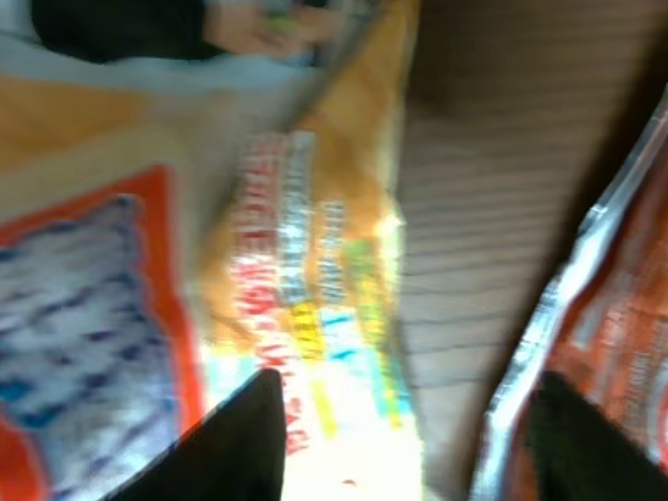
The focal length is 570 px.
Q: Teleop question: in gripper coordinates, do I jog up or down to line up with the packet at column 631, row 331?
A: down
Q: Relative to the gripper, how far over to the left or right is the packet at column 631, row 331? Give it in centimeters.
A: right: 5.9
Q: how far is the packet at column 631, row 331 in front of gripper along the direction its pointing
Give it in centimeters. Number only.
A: 4.4
